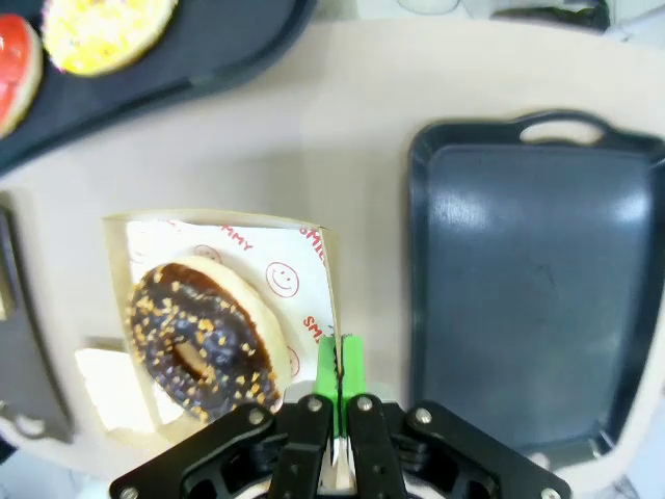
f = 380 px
Operator: Quick one: the paper-lined carried box near x=265, y=244 or point x=136, y=411, which is farther out from the camera?
Robot: point x=136, y=411
